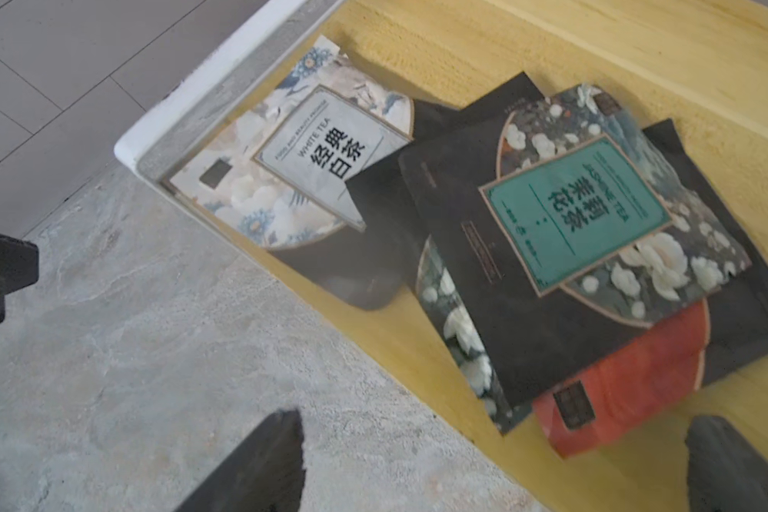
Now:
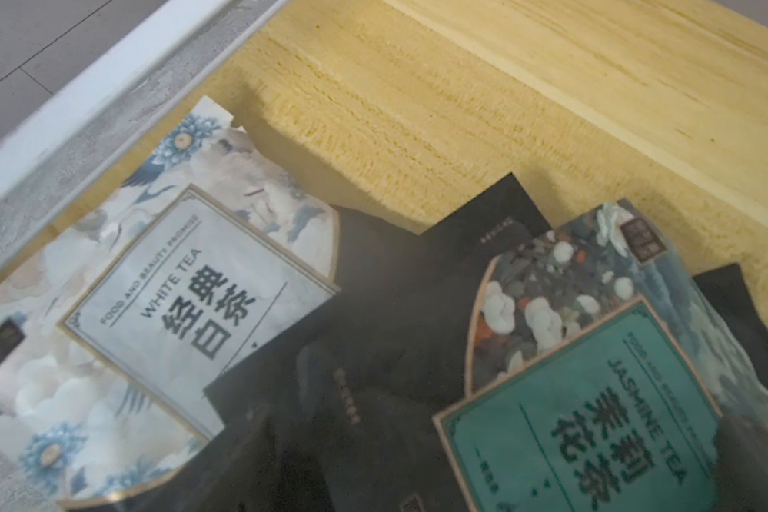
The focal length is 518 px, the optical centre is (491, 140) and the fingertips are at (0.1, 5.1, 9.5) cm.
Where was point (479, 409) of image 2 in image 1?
[505, 185]
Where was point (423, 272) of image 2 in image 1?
[469, 117]
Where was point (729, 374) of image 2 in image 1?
[659, 172]
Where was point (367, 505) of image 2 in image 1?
[443, 224]
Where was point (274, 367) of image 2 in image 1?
[382, 173]
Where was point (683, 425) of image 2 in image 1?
[628, 194]
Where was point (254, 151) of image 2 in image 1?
[355, 67]
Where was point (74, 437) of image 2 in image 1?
[267, 216]
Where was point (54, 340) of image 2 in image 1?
[250, 167]
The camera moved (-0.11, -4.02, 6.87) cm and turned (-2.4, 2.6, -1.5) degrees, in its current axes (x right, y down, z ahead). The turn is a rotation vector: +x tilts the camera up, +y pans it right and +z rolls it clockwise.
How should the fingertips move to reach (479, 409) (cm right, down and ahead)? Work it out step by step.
Match in image 1: (505, 185)
Lens distortion: small
Corrected for the turn = (505, 185) rotated by (2.4, -2.6, 1.5) degrees = (481, 163)
Disparity in y = 163 - 409 = -246 px
Pixels from centre = 163 - 140 = 23 px
Depth = (focal length · move down - pixels from centre · move ahead) / disparity = (518 · (-4.02) - 23 · 6.87) / (-246) = (-2082.36 - 158.01) / (-246) = -2240.37 / (-246) = 9.1 cm
Right of the camera ≈ -0.2 cm
Down from the camera ≈ 4.4 cm
From the fingertips = (right, down, depth) - fingertips = (-0.2, 4.4, 9.1) - (0.1, 5.1, 9.5) = (-0.3, -0.7, -0.4) cm
Between the fingers? yes
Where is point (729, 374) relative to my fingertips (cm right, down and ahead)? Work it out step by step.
Match in image 1: (659, 172)
Lens distortion: small
Corrected for the turn = (659, 172) rotated by (2.4, -2.6, 1.5) degrees = (633, 154)
Disparity in y = 154 - 374 = -220 px
Pixels from centre = 154 - 140 = 14 px
Depth = (focal length · move down - pixels from centre · move ahead) / disparity = (518 · (-4.02) - 14 · 6.87) / (-220) = (-2082.36 - 96.18) / (-220) = -2178.54 / (-220) = 9.9 cm
Right of the camera ≈ 4.6 cm
Down from the camera ≈ 4.2 cm
From the fingertips = (right, down, depth) - fingertips = (4.6, 4.2, 9.9) - (0.1, 5.1, 9.5) = (4.5, -0.9, 0.4) cm
Between the fingers? maybe
